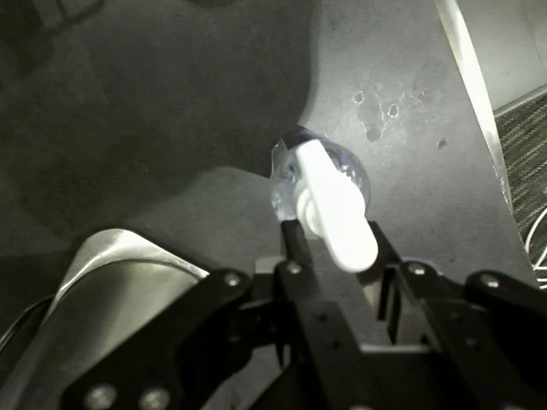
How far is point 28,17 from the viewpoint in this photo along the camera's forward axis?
300 mm

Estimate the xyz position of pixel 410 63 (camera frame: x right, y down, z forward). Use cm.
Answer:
(10.6, -11.0, 32.9)

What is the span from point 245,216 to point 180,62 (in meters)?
0.132

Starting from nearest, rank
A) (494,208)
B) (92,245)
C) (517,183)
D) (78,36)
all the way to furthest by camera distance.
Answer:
1. (78,36)
2. (92,245)
3. (494,208)
4. (517,183)

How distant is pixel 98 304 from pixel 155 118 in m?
0.146

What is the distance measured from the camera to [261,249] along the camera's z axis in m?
0.358

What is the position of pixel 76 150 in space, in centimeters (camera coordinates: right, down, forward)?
(-15.6, -4.3, 32.6)

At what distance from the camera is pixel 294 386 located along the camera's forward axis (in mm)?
84

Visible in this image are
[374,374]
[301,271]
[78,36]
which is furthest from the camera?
[78,36]

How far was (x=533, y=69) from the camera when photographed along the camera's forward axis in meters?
1.242

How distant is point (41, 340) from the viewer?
0.871 feet

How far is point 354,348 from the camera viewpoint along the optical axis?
8.6cm

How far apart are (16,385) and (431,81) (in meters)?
0.352

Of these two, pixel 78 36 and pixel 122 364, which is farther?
pixel 78 36

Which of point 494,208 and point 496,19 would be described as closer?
point 494,208

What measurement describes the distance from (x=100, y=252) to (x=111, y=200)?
43 mm

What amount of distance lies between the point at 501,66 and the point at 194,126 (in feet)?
3.940

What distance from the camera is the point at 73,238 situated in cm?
34.3

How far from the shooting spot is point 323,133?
0.338 metres

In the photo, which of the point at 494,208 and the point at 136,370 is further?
the point at 494,208

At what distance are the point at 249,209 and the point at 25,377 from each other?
193 mm

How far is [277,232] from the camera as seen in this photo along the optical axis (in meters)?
0.355

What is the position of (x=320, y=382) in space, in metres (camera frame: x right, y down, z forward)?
(0.008, 0.031, 0.074)
